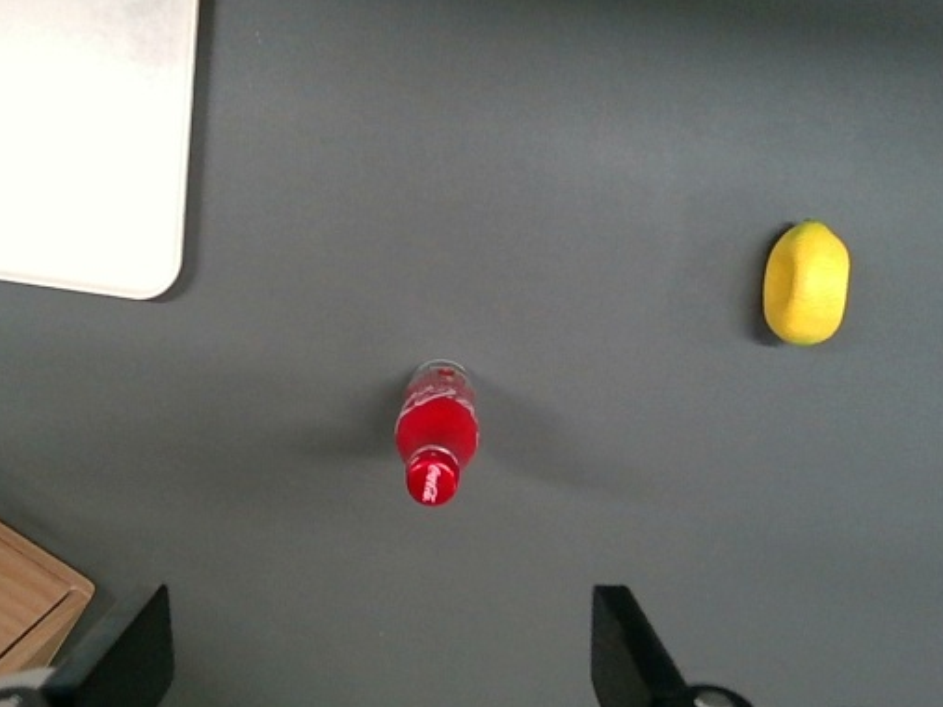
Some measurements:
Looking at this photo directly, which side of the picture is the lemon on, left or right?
Right
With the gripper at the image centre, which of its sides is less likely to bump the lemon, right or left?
Left
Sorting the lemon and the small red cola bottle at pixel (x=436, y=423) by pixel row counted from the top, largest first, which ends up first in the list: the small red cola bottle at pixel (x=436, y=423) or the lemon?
The small red cola bottle
